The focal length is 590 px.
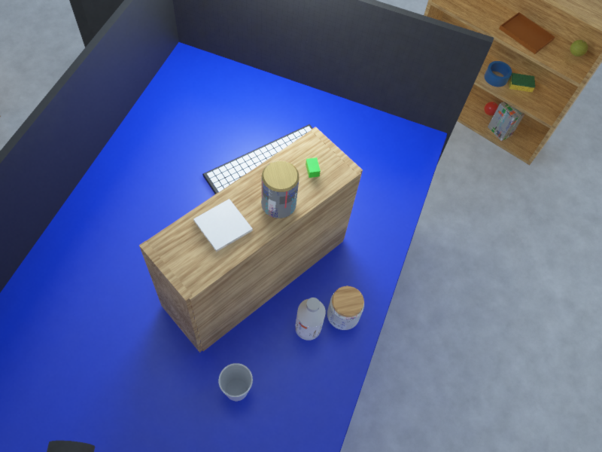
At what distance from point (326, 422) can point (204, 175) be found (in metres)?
0.734

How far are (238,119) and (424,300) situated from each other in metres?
0.967

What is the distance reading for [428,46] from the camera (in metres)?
1.560

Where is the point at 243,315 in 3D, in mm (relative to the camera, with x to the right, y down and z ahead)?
(-140, 216, 1436)

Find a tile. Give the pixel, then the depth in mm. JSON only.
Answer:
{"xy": [223, 225], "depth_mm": 1213}

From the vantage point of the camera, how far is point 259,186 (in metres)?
1.276

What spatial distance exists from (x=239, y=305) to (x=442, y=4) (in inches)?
60.44

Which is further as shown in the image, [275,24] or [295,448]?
[275,24]

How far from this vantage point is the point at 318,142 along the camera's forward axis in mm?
1346

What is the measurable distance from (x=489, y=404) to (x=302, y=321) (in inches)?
39.06

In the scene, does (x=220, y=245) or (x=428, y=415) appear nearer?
(x=220, y=245)

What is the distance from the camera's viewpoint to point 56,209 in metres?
1.568

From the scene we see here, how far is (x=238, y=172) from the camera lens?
1.656m

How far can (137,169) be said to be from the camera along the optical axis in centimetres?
166.0

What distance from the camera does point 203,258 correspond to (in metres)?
1.183

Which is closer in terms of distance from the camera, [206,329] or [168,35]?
[206,329]

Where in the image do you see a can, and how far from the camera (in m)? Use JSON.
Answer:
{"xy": [279, 189], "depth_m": 1.145}

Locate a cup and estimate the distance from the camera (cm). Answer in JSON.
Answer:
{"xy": [235, 381], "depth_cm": 138.2}

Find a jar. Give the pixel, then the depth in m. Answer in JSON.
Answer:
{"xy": [345, 307], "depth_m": 1.391}

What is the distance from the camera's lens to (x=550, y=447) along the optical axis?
1957 mm

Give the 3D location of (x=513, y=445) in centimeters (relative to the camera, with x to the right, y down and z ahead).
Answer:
(70.0, 72.2, 195.1)
